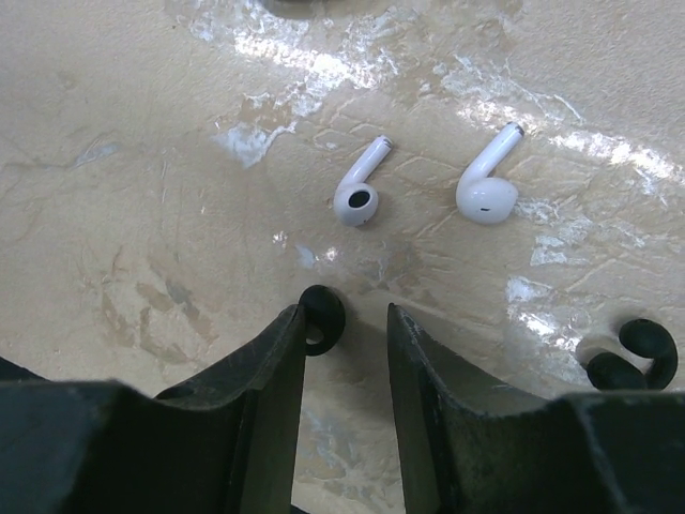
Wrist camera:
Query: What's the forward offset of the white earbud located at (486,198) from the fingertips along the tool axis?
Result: 0.013 meters
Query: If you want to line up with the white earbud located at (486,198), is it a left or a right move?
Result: right
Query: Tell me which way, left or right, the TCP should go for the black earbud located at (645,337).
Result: right
